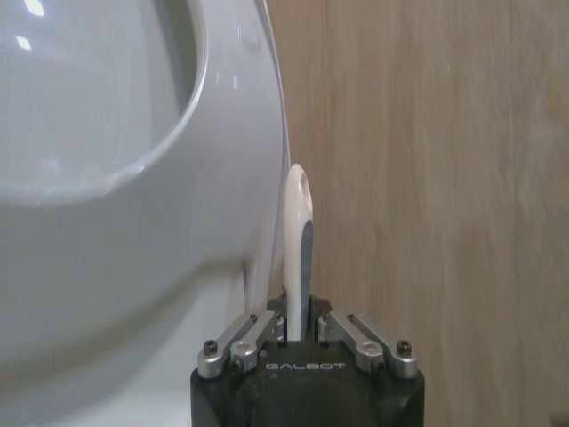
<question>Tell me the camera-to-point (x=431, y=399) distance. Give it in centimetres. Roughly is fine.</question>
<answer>45 centimeters</answer>
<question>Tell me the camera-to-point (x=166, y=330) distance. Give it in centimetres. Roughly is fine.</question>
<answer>23 centimeters</answer>
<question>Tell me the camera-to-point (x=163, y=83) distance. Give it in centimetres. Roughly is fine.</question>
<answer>27 centimeters</answer>
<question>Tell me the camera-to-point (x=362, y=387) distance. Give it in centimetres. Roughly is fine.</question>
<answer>12 centimeters</answer>
